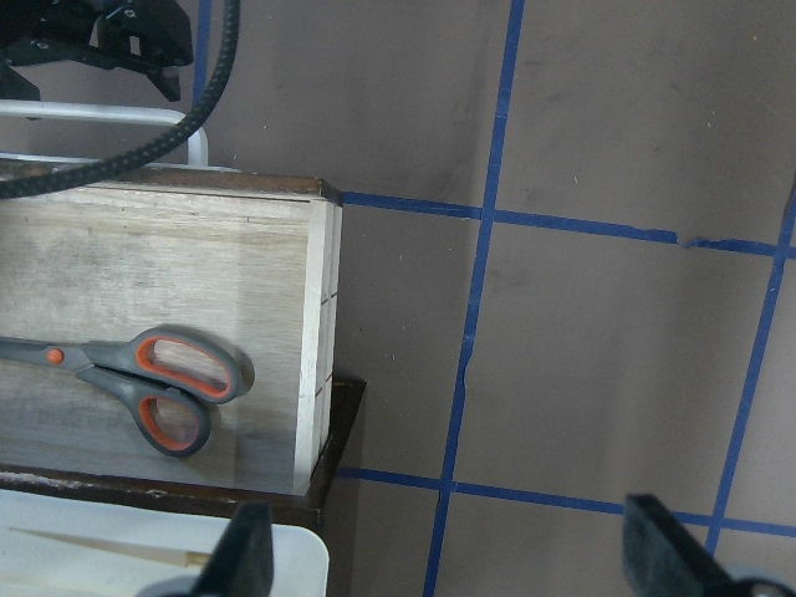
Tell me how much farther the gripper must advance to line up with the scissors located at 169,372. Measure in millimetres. 205 millimetres from the fingertips.
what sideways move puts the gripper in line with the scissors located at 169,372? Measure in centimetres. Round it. I'd say 16 centimetres to the left.
